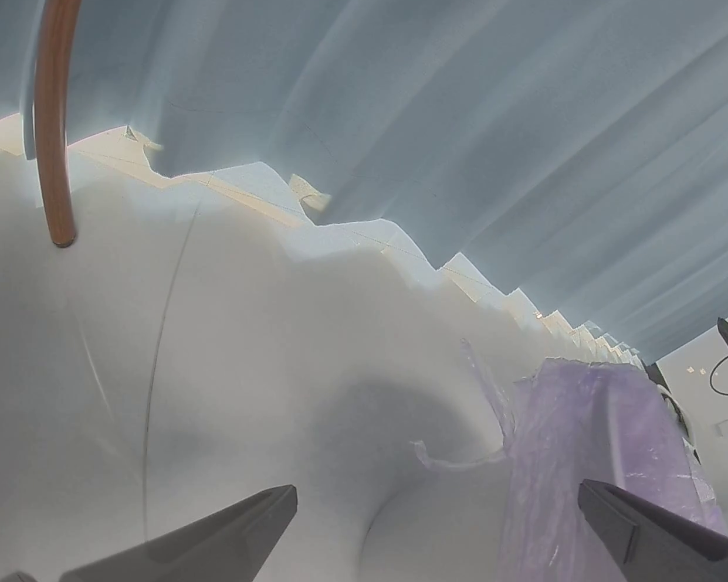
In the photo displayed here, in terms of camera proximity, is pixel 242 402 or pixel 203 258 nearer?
pixel 242 402

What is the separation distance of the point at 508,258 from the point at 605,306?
0.45 metres

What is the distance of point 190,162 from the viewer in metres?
0.34

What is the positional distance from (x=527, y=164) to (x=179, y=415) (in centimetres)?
50.5

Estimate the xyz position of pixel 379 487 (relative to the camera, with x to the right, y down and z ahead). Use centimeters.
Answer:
(0.9, 19.7, 27.0)

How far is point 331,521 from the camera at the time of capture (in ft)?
0.75

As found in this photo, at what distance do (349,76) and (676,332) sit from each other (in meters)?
1.72

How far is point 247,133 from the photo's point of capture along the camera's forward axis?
0.37m

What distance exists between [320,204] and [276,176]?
0.328 feet

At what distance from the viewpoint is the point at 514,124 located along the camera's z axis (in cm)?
38.1

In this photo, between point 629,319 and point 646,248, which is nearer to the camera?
point 646,248

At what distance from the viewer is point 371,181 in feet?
1.34

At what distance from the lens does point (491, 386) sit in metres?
0.45

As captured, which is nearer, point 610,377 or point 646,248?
point 610,377

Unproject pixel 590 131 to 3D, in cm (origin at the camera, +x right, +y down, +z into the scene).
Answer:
(29.0, -23.3, 32.3)

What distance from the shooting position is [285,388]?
0.30 m

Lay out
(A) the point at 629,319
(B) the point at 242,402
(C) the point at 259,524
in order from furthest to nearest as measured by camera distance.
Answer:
(A) the point at 629,319 → (B) the point at 242,402 → (C) the point at 259,524

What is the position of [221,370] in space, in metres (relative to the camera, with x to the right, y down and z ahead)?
(-0.137, 0.070, 0.276)

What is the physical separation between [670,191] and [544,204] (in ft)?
1.02

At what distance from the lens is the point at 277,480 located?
0.772 feet

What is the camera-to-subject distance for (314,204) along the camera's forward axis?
1.327 feet

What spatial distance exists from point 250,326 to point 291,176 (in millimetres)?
220

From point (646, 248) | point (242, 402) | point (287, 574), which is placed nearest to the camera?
point (287, 574)
